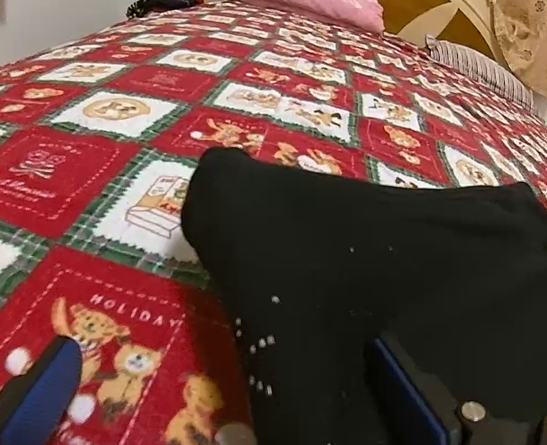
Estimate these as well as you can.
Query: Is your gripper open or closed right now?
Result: My gripper is open.
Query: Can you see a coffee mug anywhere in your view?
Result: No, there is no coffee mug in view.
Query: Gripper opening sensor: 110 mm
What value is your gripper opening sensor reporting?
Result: My gripper opening sensor reports 110 mm.
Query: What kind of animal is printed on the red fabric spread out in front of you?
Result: Teddy bears
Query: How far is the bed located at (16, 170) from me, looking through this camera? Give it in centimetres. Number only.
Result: 16.6
